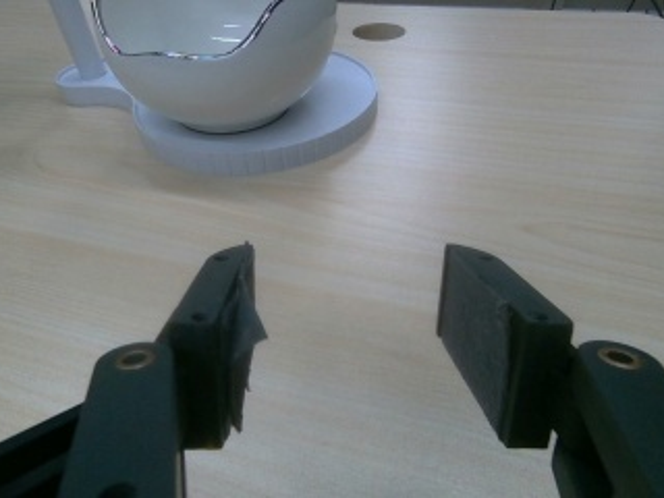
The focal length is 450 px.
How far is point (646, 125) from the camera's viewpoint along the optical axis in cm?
28.0

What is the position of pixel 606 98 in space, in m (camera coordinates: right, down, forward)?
(0.181, -0.099, 0.306)

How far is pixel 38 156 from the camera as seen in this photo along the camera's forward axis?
28.5 centimetres

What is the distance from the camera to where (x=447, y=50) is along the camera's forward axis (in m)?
0.372

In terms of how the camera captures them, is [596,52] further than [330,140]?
Yes

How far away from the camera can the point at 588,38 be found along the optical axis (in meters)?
0.377

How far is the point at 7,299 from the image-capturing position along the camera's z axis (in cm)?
19.9

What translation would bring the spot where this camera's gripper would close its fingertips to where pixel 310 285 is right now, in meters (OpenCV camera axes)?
(-0.012, 0.009, 0.085)

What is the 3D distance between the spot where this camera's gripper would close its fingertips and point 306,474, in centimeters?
7.4

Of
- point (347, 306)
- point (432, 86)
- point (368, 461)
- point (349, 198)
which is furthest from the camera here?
point (432, 86)

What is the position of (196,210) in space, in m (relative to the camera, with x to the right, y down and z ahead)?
(-0.072, -0.020, 0.235)

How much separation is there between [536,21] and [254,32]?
0.307 m

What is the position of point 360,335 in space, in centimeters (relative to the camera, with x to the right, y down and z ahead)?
(1.1, 3.4, 18.1)

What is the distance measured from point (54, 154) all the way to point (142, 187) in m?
0.084

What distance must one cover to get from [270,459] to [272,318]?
57 millimetres

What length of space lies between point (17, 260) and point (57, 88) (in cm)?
18.5

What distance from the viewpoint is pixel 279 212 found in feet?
0.760

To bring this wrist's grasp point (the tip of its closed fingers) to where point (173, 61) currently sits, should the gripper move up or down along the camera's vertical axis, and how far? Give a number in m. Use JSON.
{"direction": "up", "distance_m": 0.099}

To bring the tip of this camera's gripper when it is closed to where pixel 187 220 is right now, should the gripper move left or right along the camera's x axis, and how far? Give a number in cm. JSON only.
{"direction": "left", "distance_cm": 7.7}

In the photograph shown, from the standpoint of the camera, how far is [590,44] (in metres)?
0.369

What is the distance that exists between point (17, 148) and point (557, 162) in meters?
0.341

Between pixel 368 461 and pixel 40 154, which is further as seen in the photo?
pixel 40 154

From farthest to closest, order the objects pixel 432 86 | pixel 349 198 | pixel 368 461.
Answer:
pixel 432 86
pixel 349 198
pixel 368 461

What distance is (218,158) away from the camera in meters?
0.254

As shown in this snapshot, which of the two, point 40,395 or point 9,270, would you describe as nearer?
point 40,395

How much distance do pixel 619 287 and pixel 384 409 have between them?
11.4cm

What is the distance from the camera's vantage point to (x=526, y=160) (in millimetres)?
258
